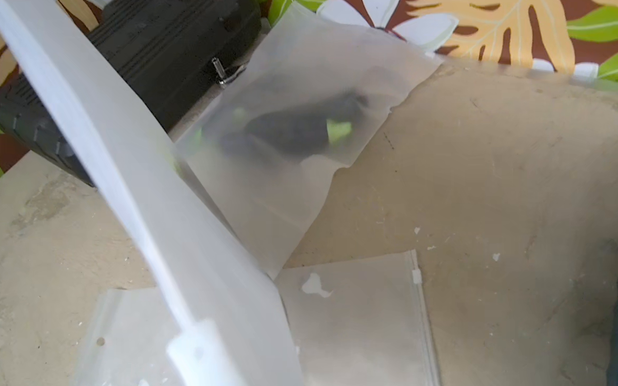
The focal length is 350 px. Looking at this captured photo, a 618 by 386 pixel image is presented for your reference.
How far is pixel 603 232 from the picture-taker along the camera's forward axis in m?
0.294

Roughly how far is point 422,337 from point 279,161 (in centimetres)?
23.5

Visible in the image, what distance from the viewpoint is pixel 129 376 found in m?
0.321

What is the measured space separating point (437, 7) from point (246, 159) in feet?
1.012

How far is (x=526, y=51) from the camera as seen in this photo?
0.453 metres

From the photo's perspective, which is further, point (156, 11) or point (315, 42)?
point (156, 11)

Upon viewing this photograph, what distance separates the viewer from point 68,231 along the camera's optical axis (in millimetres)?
461

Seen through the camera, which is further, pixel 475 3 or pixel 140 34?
pixel 140 34

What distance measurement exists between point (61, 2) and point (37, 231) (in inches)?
15.15

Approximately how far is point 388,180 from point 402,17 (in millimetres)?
259

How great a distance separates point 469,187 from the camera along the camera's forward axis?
35.3 cm

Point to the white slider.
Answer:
(201, 367)

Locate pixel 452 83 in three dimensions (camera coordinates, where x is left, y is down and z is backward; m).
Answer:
(-0.176, -0.122, -0.446)

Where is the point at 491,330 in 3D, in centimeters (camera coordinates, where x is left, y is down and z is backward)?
(-14.5, 10.2, -27.0)

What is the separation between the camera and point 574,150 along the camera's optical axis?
34.9cm

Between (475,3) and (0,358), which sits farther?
(475,3)

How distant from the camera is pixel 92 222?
45.8cm

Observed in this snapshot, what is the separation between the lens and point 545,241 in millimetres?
302
